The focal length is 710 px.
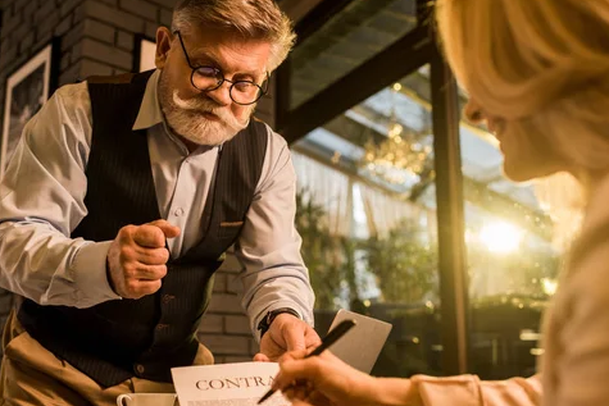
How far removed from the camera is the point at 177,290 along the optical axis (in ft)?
4.68

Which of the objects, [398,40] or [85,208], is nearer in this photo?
[85,208]

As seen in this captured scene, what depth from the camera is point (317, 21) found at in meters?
3.87

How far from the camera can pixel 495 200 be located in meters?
3.33

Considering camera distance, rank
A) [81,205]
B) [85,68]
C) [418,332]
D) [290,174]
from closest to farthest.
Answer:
[81,205]
[290,174]
[85,68]
[418,332]

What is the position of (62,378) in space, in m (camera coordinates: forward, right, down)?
(1.24, -0.43, 0.31)

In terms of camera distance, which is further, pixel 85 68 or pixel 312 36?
pixel 312 36

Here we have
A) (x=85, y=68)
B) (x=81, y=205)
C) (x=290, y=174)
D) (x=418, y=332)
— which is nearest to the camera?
(x=81, y=205)

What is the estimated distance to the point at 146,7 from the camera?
3.22m

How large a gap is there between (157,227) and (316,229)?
122 inches

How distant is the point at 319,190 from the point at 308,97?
588 mm

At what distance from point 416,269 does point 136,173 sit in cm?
240

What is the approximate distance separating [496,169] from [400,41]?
74 centimetres

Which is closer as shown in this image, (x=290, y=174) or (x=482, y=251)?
(x=290, y=174)

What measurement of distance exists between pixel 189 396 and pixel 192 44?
32.3 inches

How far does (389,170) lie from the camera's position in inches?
157

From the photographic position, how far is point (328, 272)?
4053mm

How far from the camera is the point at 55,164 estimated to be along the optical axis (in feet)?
4.39

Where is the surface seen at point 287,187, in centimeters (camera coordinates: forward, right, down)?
(165, -4, -4)

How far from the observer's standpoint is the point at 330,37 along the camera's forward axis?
153 inches

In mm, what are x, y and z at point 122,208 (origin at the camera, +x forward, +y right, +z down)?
(1410, -364, 10)

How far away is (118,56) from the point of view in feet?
10.1

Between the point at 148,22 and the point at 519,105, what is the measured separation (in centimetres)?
284
